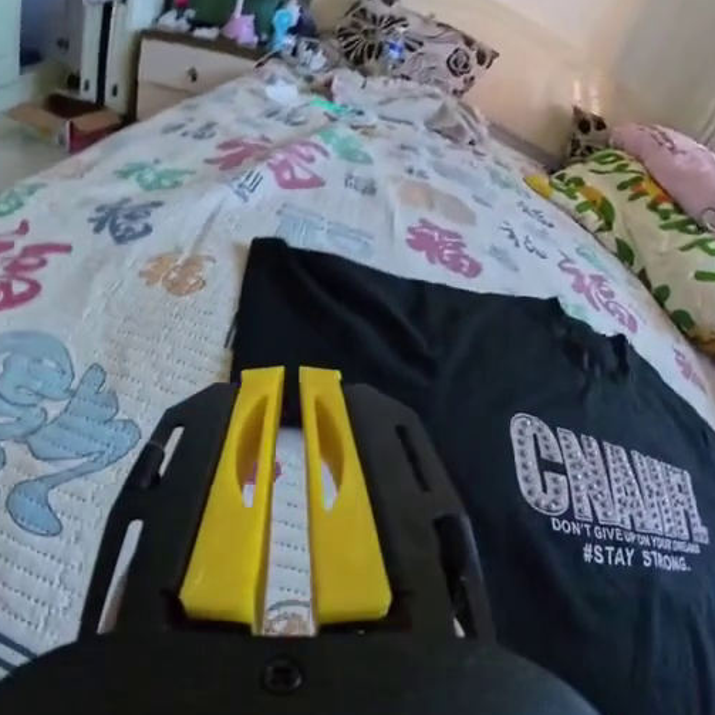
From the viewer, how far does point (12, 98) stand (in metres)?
1.657

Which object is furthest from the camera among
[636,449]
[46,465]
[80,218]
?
[636,449]

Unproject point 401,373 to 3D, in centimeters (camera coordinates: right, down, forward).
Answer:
(4.9, 1.7, 44.0)

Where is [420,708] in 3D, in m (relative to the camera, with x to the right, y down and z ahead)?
(0.011, 0.048, 0.042)

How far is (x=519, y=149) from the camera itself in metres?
2.024

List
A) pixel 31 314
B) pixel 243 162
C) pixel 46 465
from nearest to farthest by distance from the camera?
pixel 46 465 → pixel 31 314 → pixel 243 162

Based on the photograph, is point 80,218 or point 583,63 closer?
point 80,218

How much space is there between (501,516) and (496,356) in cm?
23.2

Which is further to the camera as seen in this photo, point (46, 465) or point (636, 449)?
point (636, 449)

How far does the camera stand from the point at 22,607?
0.569ft

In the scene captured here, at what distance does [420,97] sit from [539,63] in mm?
1063

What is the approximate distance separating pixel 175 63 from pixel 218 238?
172.8cm

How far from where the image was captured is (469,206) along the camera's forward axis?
3.105 feet

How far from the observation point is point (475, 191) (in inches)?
42.43

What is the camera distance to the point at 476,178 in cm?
119.9

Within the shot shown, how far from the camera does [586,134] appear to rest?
1854 millimetres

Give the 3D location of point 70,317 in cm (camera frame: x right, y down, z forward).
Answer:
(-29.0, -4.2, 33.5)

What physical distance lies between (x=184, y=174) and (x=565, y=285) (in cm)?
81.2

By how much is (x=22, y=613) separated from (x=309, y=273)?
17.38 inches

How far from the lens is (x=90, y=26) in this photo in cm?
132.5

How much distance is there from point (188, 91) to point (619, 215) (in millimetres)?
1998

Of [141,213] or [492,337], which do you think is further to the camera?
[492,337]

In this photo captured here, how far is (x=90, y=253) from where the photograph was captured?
0.395 meters
